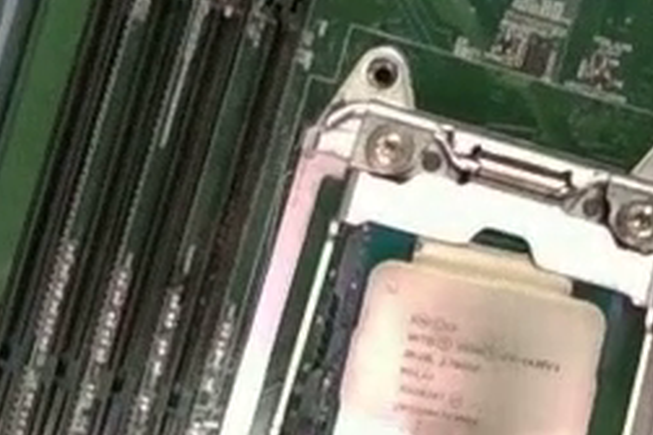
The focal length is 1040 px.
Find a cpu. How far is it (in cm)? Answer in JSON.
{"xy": [459, 365], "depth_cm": 17.9}
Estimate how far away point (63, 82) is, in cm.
18.4
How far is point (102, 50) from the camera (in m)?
0.18
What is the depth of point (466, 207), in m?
0.18
